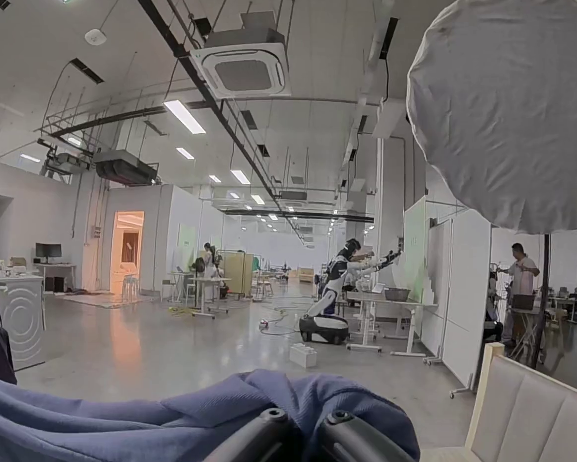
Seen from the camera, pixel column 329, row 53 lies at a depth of 186.5 inches.
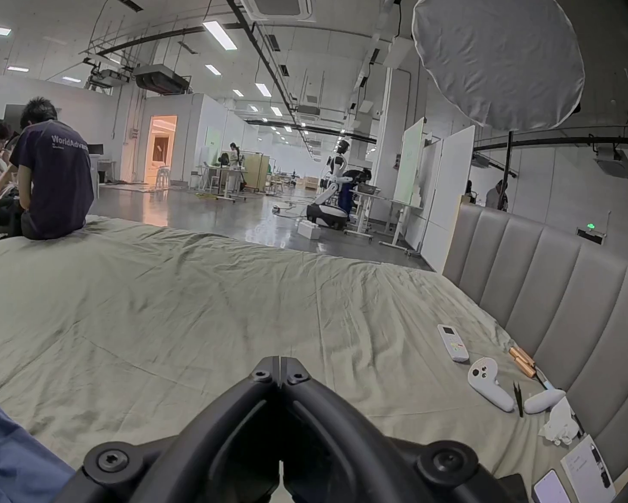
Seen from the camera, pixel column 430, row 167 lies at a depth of 135.4 inches.
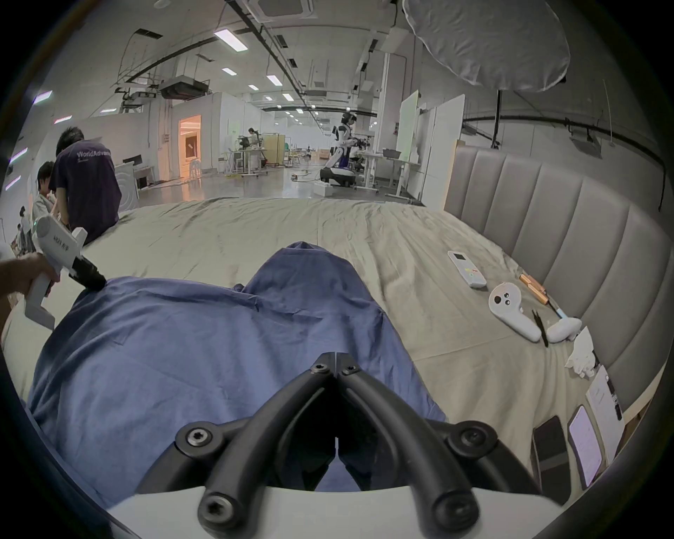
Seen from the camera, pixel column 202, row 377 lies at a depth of 6.5 inches.
